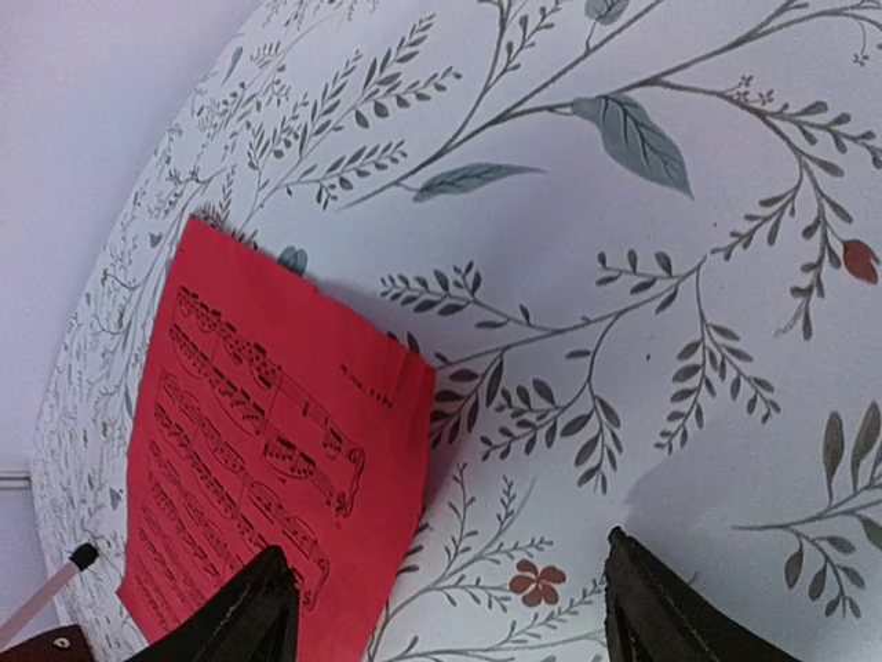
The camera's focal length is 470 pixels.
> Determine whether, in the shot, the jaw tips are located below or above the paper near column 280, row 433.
below
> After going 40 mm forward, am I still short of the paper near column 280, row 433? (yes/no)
yes
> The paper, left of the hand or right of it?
left
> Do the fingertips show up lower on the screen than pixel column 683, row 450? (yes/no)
yes
